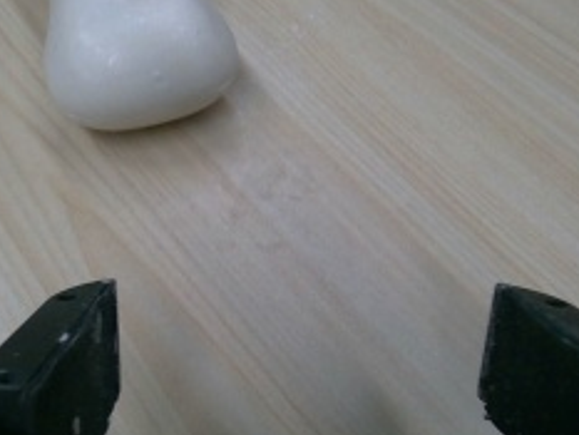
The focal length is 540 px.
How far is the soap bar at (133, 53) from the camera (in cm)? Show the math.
Real size ≈ 4.9 cm
Edges: (45, 53), (237, 53)
Size in the image = 237 - 45 = 192 px
Distance = focal length × real size / size in the image = 540 × 4.9 / 192 = 13.8 cm
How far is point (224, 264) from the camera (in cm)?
14.1
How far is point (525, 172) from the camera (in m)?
0.155
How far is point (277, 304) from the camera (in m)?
0.137
